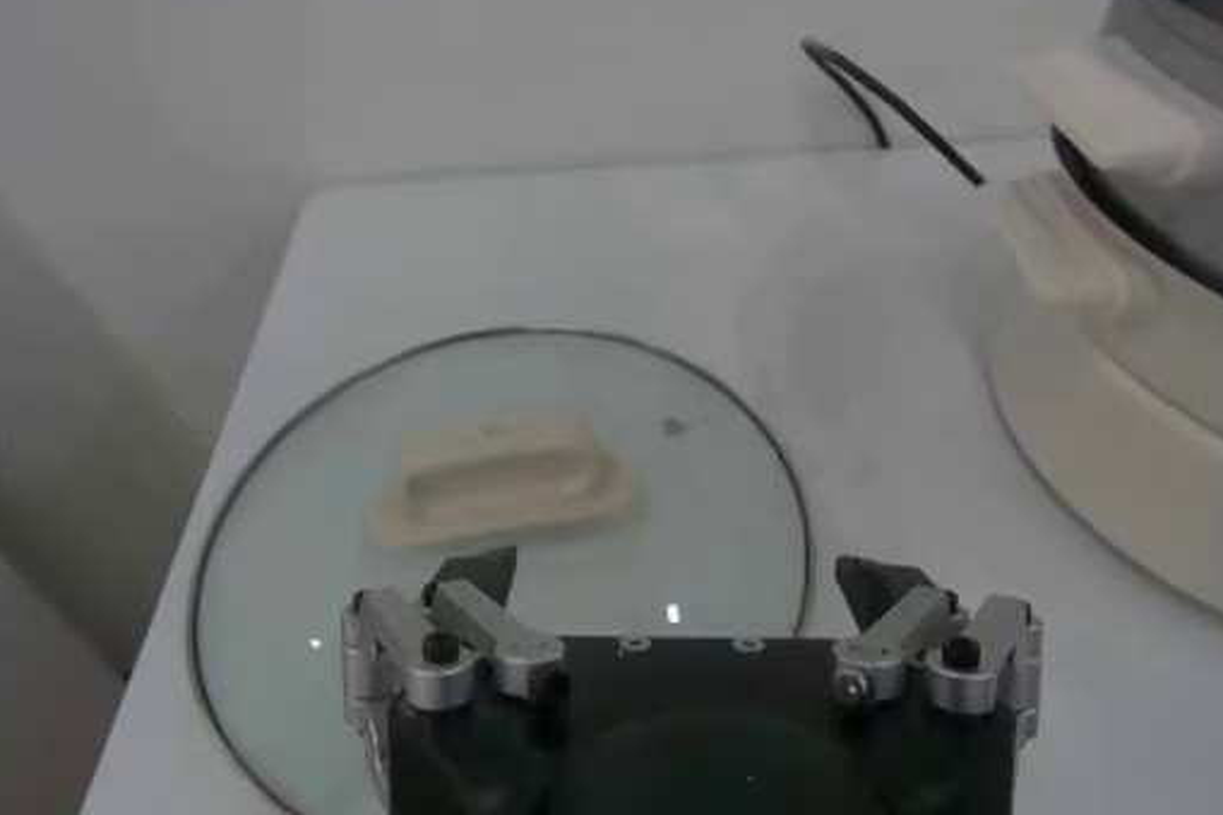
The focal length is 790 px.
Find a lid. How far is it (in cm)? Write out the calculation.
Pixel: (676, 561)
Opposite edges: (192, 667), (759, 423)
Size in the image = √((759 - 192)² + (667 - 423)²) = 617 px
True size ≈ 27.7 cm
Depth = focal length · true size / size in the image = 790 · 27.7 / 617 = 35.5 cm
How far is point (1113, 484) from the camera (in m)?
0.342
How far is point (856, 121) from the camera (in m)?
0.620
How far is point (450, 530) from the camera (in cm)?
33.5
